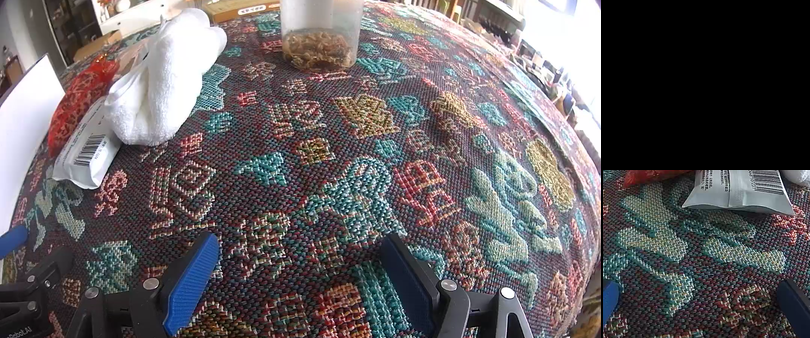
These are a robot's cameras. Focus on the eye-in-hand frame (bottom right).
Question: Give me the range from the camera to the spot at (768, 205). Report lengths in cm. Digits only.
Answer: 12.8

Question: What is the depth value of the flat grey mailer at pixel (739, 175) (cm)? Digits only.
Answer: 13.6

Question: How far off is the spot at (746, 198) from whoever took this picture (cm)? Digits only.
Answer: 12.7

